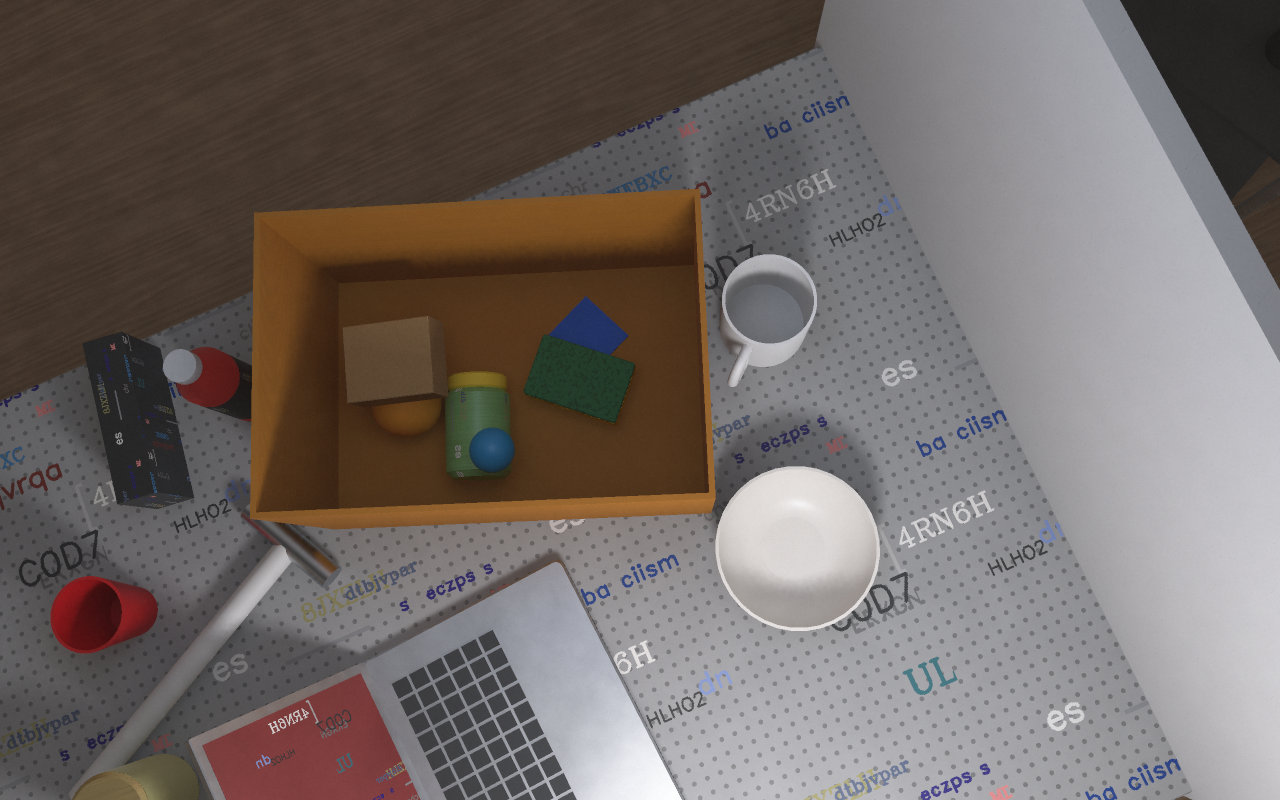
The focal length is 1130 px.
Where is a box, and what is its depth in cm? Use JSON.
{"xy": [395, 362], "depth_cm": 104.1}
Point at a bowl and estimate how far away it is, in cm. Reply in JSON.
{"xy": [797, 548], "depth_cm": 110.8}
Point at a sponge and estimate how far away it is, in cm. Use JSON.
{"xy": [580, 380], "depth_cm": 111.2}
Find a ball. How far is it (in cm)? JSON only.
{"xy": [492, 450], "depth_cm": 103.5}
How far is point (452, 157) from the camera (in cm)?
187.9
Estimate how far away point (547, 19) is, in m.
1.909
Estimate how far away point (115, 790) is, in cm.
99.8
